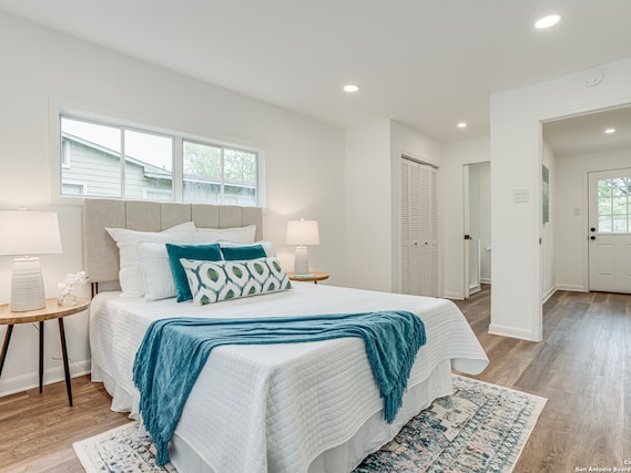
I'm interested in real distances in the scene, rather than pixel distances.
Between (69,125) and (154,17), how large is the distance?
1.03 meters

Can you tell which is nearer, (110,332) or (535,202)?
(110,332)

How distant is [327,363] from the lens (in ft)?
4.62

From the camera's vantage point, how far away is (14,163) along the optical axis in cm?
235

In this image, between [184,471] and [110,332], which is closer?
[184,471]

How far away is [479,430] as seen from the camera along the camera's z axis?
1.91 m

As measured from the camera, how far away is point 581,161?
20.5ft

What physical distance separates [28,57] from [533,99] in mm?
4070

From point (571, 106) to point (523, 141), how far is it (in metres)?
0.44

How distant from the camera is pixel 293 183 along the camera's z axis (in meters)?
4.16

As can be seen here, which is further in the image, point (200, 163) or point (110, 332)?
point (200, 163)

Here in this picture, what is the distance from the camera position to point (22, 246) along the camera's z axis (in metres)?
2.03

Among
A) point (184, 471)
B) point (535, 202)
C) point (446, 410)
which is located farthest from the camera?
point (535, 202)

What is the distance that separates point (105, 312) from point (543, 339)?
3767mm

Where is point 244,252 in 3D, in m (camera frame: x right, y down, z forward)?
(-0.55, 0.12, 2.84)

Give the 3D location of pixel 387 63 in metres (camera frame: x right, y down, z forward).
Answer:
(0.60, -1.43, 3.00)

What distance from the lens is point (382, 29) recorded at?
8.16ft

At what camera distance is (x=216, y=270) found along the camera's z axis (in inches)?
92.9

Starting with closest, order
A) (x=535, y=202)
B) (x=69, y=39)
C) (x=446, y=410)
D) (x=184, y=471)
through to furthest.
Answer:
(x=184, y=471) → (x=446, y=410) → (x=69, y=39) → (x=535, y=202)

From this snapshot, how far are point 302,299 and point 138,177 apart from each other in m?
1.77

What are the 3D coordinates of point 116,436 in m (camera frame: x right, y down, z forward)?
(-1.02, 1.03, 1.86)

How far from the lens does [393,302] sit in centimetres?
221

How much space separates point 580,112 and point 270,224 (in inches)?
120
